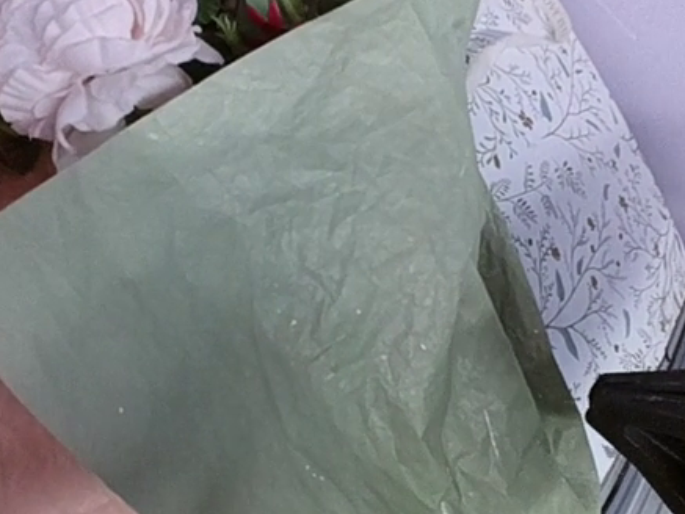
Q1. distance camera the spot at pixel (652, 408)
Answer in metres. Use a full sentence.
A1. The z-distance from the camera to the spot at pixel (652, 408) is 0.155 metres.

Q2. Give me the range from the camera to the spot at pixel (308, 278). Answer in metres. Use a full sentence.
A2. In camera coordinates, the spot at pixel (308, 278) has a depth of 0.164 metres.

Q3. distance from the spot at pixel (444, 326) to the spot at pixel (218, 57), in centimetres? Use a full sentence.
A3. A straight line from the spot at pixel (444, 326) to the spot at pixel (218, 57) would be 12.1 centimetres long.

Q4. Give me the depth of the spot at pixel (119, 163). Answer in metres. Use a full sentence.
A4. Seen from the camera, the spot at pixel (119, 163) lies at a depth of 0.127 metres.

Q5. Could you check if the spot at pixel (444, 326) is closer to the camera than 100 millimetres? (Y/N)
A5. N

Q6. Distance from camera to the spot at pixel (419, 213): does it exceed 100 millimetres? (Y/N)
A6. Y

